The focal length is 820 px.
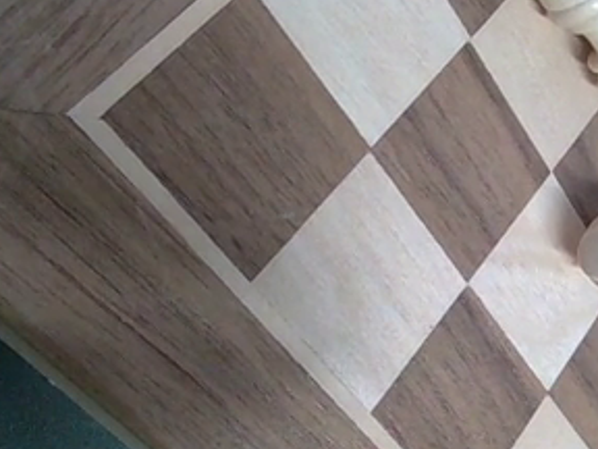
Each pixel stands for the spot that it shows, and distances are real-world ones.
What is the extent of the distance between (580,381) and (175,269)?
8.8 cm

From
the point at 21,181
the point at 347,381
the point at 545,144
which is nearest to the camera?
the point at 21,181

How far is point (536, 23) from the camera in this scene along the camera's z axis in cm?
15.3

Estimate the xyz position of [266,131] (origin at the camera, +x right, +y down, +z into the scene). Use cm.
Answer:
(-0.4, -1.3, 12.3)

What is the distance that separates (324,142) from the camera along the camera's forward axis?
0.129 m

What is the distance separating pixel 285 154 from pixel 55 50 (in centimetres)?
3.4

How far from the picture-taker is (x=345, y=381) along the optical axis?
0.423ft

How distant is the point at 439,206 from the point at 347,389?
0.035m

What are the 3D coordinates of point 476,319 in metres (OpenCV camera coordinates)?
(0.032, 0.017, 0.143)

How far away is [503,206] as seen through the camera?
0.148 metres

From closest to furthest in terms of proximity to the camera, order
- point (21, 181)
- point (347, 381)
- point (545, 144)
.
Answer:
point (21, 181) < point (347, 381) < point (545, 144)

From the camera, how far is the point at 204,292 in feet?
0.386

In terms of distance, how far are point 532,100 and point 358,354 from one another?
0.060 m

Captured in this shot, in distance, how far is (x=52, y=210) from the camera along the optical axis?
10.8 cm

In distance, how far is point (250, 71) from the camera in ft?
0.402

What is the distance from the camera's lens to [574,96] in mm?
158

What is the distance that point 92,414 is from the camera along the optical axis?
0.119 meters

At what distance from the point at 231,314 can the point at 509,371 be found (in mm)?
58

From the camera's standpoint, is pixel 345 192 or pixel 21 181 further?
pixel 345 192

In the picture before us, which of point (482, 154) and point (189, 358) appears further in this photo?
point (482, 154)

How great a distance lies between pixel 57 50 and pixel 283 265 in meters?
0.042

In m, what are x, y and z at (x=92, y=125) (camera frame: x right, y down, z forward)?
(-0.026, -0.012, 0.111)

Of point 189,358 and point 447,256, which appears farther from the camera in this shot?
point 447,256
